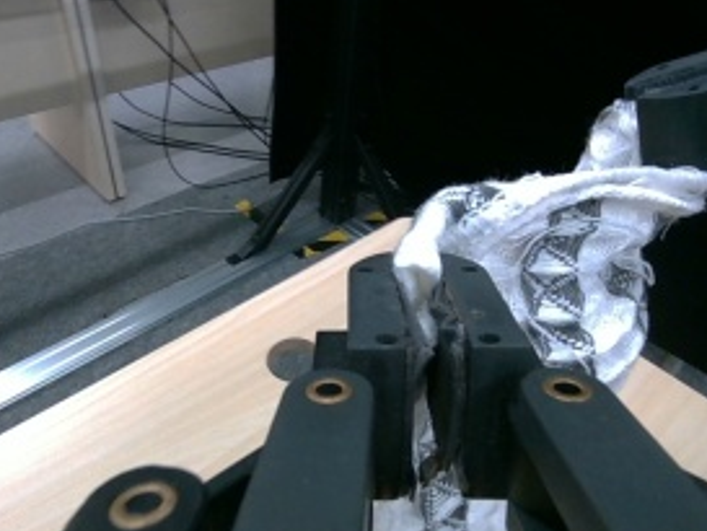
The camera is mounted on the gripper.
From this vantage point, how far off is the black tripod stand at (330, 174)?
That's 155 cm.

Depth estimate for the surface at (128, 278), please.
Looks like 143 cm.

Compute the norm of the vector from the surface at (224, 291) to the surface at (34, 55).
Straight line: 70 cm.

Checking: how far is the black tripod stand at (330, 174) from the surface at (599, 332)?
I get 146 cm.

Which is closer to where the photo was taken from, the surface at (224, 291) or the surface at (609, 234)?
Pretty sure it's the surface at (609, 234).

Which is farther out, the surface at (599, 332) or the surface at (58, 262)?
Probably the surface at (58, 262).

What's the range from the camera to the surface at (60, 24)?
That's 131 cm.

